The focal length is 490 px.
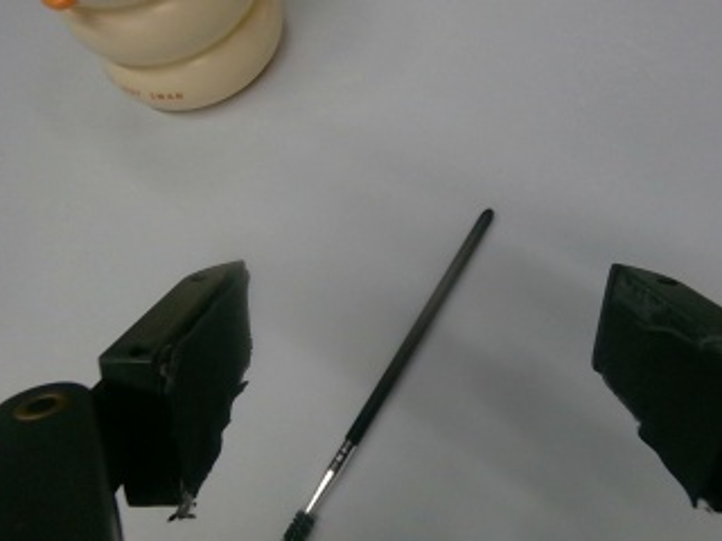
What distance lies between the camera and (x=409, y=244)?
220 millimetres

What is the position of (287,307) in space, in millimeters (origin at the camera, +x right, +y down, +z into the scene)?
(-32, 17, 219)

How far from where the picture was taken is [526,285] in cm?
20.4

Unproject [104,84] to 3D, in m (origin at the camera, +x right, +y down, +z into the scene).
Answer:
(-0.151, -0.110, 0.293)

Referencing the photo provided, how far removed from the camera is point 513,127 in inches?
9.21

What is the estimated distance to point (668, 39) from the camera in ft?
0.781

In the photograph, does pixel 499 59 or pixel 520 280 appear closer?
pixel 520 280

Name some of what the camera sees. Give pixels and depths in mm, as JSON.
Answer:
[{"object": "brush", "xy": [409, 348], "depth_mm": 201}, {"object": "metal ferrule", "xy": [332, 474], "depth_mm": 189}]

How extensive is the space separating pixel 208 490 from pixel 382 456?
2.78 inches

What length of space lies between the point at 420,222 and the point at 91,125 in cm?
20.0

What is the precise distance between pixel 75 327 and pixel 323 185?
13.5 centimetres

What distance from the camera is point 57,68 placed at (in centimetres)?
30.6

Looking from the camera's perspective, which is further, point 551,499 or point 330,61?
point 330,61

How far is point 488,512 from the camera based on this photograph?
175mm

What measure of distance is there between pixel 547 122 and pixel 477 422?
0.144 m

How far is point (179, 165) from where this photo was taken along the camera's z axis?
0.260 m

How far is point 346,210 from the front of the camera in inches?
9.14
